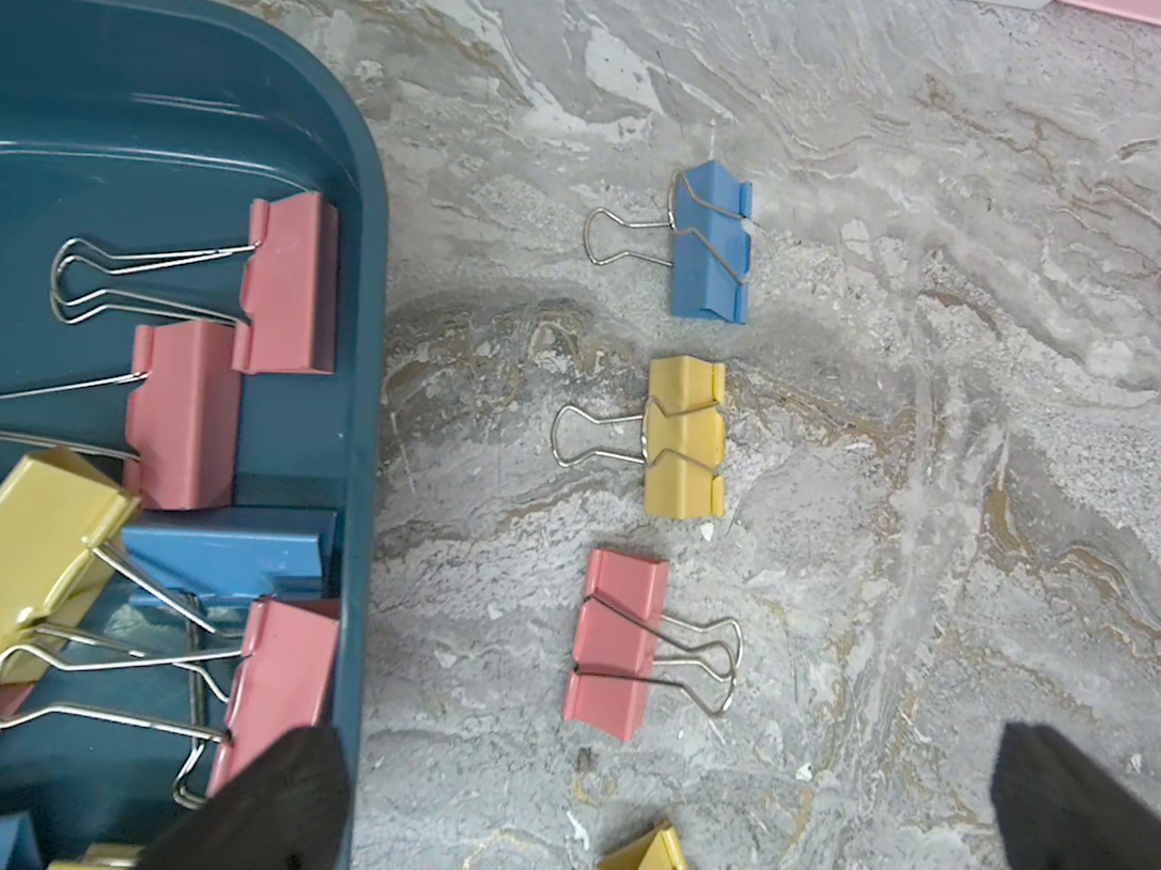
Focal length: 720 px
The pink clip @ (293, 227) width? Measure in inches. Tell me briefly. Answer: 1.2 inches
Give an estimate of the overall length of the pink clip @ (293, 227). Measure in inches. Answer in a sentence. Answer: My estimate is 2.0 inches.
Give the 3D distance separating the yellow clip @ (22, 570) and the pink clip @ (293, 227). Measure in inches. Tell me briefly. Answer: Just about 4.2 inches.
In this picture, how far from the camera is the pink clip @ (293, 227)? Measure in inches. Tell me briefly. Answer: About 8.7 inches from the camera.
